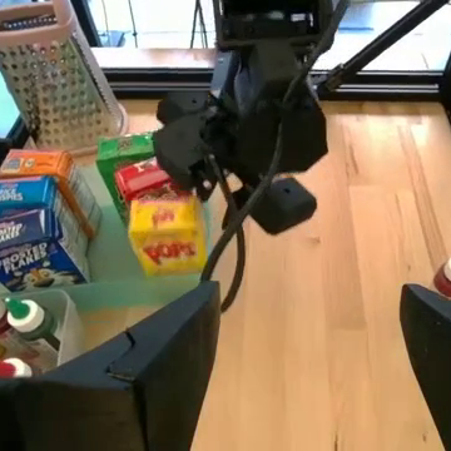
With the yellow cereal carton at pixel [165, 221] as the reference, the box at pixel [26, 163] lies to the left in the picture.
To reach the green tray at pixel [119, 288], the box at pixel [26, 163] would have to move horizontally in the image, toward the right.
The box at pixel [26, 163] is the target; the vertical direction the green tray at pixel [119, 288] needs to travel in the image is up.
